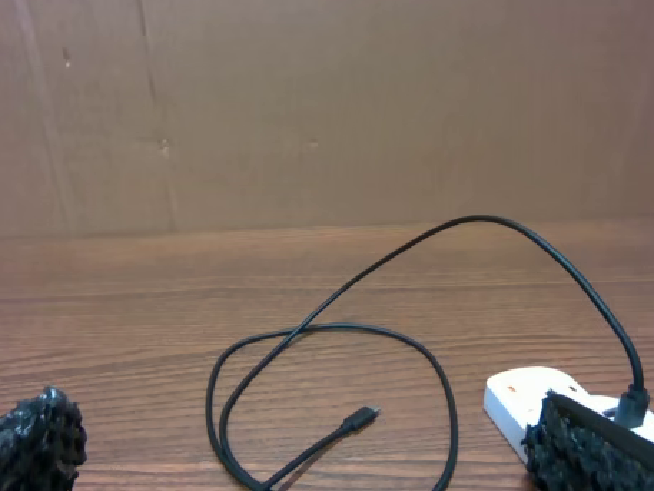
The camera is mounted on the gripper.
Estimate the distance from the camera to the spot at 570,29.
0.545 m
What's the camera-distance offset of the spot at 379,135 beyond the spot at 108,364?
0.203 m
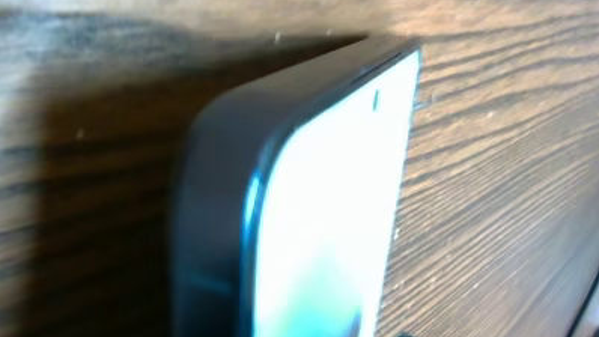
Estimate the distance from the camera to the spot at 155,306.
0.080 m
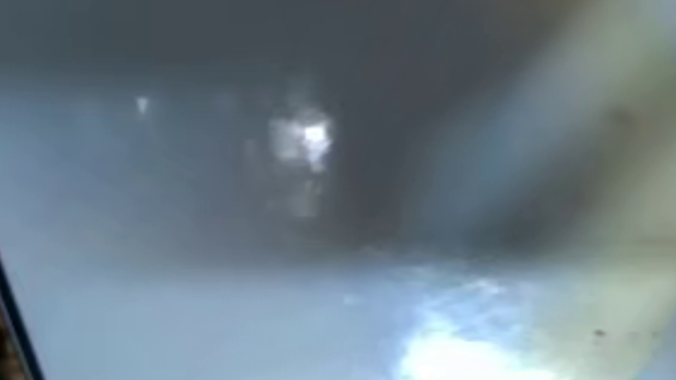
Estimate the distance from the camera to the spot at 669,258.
0.084 m
